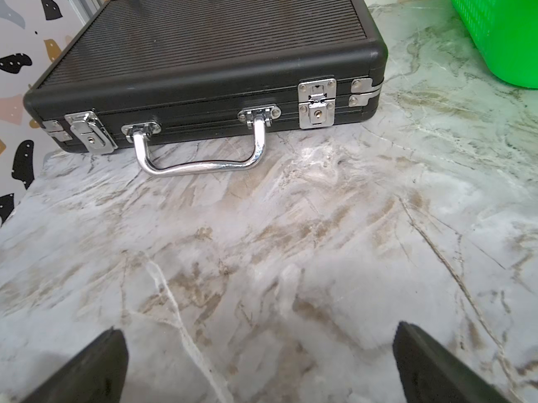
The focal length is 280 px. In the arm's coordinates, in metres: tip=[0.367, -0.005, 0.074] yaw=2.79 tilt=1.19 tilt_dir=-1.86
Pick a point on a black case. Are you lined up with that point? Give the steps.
Black case: pixel (180, 55)
Spot straight below the gripper: (281, 373)
Error right in the image ≈ -0.068 m
Error up in the image ≈ 0.202 m
Image right, in the arm's axes = (cos(yaw), sin(yaw)) = (cos(2.79), sin(2.79)) = (-0.939, 0.344)
Image up, in the arm's axes = (-sin(yaw), cos(yaw)) = (-0.344, -0.939)
Move = error right × image right + error up × image up = -0.068 × (-0.939, 0.344) + 0.202 × (-0.344, -0.939) = (-0.006, -0.213) m
New position = tip + move = (0.367, -0.005) + (-0.006, -0.213) = (0.361, -0.218) m
Distance to move = √((-0.006)² + (-0.213)²) = 0.213 m
Lined up (within 0.02 m)? 0.213 ≥ 0.02, so no
